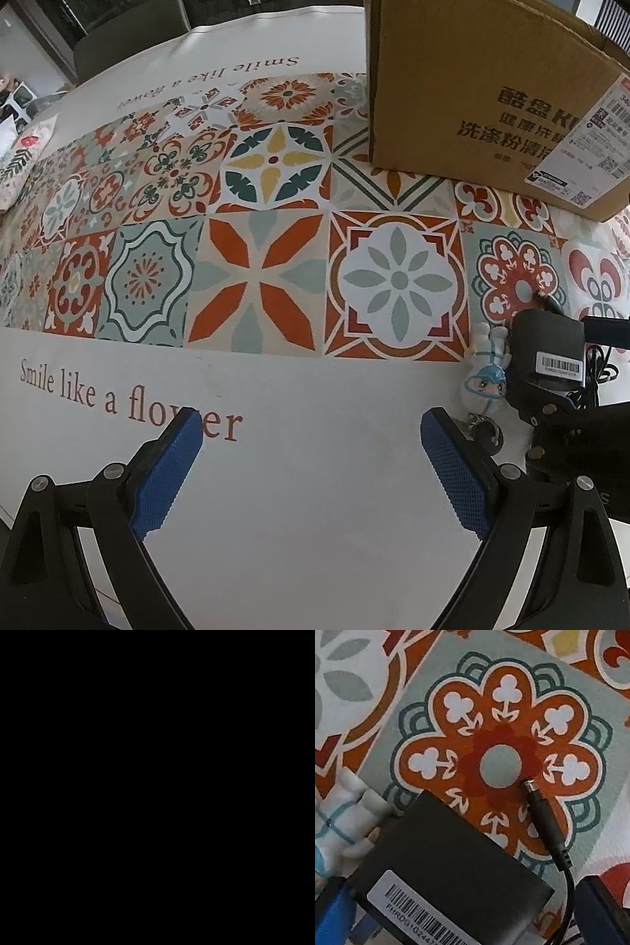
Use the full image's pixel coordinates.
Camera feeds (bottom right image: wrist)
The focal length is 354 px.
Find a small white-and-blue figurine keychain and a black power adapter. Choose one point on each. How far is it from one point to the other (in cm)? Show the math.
Small white-and-blue figurine keychain: pixel (322, 848), depth ≈ 10.7 cm
Black power adapter: pixel (454, 888), depth ≈ 9.8 cm
Difference across the image ≈ 4.4 cm
Depth difference = 10.7 - 9.8 = 0.9 cm
Distance = sqrt(difference across the image^2 + depth difference^2) = sqrt(4.4^2 + 0.9^2) = 4.5 cm
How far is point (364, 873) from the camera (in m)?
0.102
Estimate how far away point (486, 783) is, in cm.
12.9
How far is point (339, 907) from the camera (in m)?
0.096
